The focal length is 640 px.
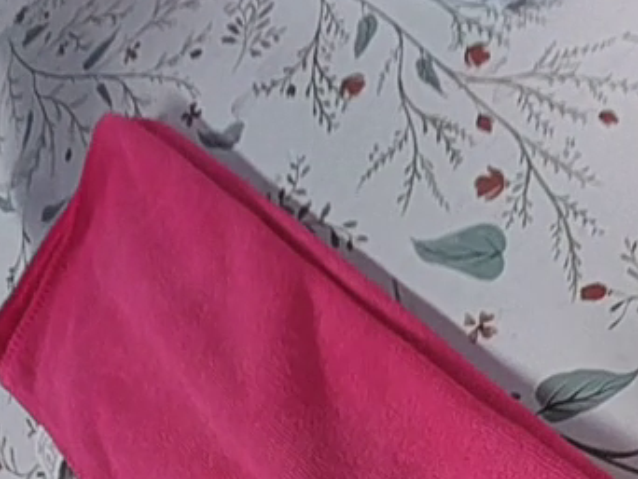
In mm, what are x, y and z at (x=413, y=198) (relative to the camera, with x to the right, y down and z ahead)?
(33, -15, 225)

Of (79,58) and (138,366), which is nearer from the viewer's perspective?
(138,366)

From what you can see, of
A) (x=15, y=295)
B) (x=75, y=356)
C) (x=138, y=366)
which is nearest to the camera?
(x=138, y=366)

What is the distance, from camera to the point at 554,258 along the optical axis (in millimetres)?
191

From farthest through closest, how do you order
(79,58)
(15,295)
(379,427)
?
(79,58) > (15,295) > (379,427)

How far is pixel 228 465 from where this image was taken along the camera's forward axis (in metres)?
0.209

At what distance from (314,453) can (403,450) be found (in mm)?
29

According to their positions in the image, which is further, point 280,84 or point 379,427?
point 280,84

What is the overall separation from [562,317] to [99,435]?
0.189 metres

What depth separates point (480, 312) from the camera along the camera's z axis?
198 millimetres

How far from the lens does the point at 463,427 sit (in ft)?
0.574

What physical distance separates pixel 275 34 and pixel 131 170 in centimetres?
9.2

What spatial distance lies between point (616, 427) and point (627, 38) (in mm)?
136

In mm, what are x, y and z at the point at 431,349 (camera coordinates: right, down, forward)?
(35, 35, 196)

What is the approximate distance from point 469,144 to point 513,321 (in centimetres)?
6.7

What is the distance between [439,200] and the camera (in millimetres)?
219

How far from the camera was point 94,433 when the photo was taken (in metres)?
0.251

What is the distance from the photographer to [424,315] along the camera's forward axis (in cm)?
20.8

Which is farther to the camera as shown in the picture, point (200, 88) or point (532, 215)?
point (200, 88)

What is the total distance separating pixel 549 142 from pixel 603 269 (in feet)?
0.161

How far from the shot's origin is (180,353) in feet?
0.766

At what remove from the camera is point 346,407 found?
0.638ft

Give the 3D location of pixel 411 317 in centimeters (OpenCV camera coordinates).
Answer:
(3.0, 2.5, 20.4)
